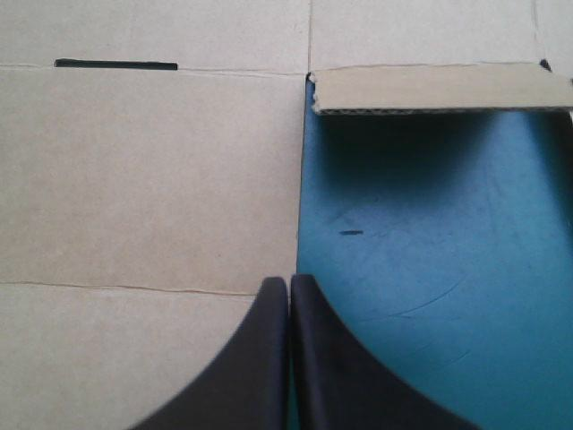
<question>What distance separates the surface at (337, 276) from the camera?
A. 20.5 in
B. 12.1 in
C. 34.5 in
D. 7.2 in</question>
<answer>D. 7.2 in</answer>
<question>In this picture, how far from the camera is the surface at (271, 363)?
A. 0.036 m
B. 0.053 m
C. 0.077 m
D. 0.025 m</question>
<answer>C. 0.077 m</answer>
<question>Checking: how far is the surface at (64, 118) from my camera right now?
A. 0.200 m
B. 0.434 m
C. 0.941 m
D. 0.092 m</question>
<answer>A. 0.200 m</answer>
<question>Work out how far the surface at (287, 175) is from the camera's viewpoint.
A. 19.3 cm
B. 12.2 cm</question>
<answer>A. 19.3 cm</answer>
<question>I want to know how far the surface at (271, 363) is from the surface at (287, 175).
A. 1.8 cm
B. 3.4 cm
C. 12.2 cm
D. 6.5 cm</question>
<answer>C. 12.2 cm</answer>
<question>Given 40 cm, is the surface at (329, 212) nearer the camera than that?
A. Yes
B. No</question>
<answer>A. Yes</answer>
